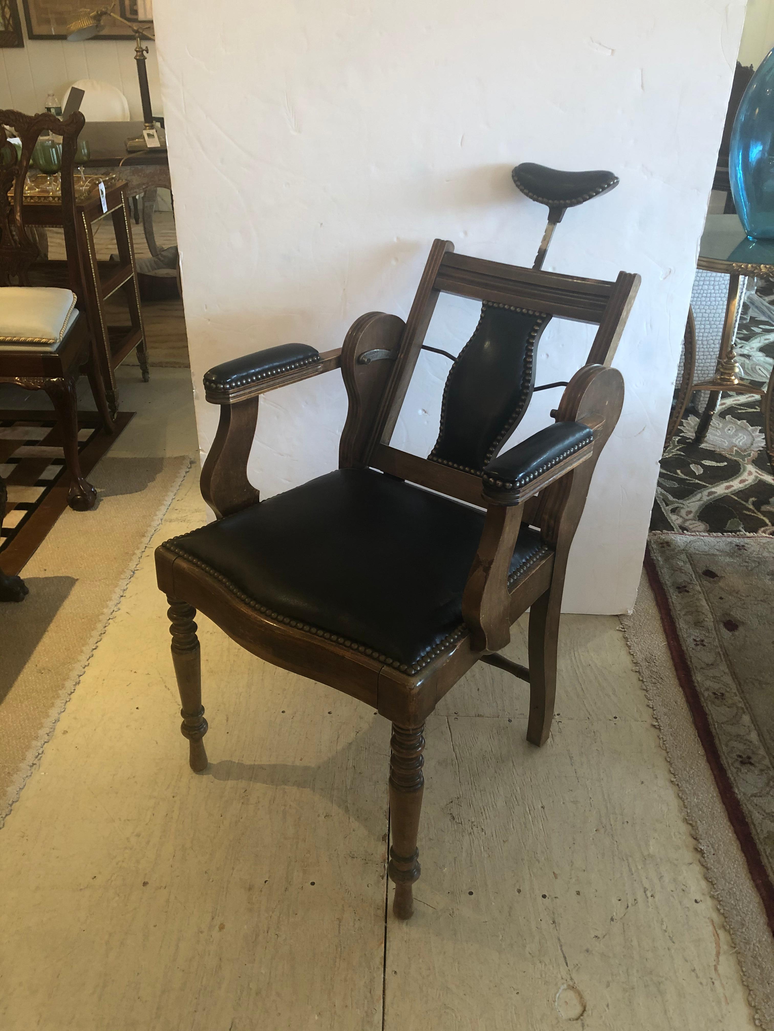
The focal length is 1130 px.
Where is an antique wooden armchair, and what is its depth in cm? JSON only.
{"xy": [404, 519], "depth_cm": 186.3}
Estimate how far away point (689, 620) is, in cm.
242.0
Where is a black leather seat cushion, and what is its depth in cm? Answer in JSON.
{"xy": [355, 562], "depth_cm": 173.7}
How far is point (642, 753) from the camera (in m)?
2.068
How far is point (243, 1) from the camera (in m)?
1.954
